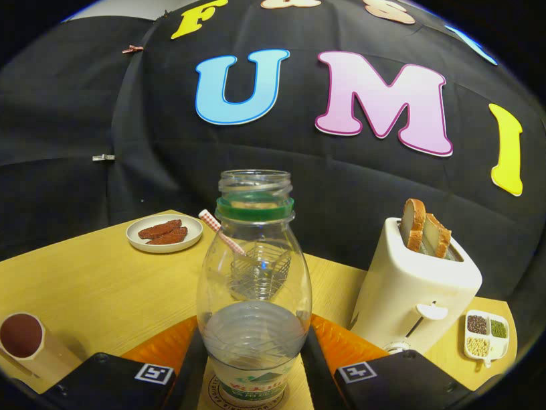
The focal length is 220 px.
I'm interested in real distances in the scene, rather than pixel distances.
est. distance point (217, 74) to point (190, 354): 0.77 m.
camera-to-point (294, 122) distance: 0.52 m.
point (294, 159) vs point (190, 354) nearer: Point (190, 354).
point (352, 194) z-depth: 0.50 m.
point (438, 189) to point (294, 122) dist: 0.40 m.
